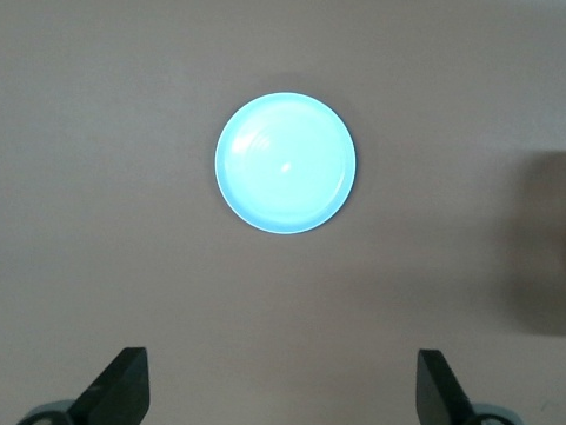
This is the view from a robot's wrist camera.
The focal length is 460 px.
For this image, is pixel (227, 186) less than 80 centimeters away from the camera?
yes

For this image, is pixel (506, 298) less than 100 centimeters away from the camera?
yes

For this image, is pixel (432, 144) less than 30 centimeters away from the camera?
no

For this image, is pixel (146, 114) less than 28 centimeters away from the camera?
no

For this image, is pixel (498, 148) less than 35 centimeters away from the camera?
no

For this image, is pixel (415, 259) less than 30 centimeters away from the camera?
no

